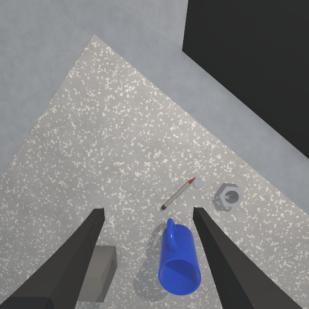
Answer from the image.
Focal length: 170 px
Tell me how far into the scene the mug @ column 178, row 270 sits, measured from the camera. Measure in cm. roughly 30.4 cm
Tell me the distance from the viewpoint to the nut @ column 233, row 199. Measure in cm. roughly 31.3 cm
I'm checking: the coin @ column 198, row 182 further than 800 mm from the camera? nope
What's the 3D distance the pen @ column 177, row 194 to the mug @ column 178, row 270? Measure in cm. roughly 13.5 cm
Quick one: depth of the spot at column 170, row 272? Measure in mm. roughly 295 mm
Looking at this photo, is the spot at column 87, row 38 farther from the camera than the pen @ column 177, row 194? yep
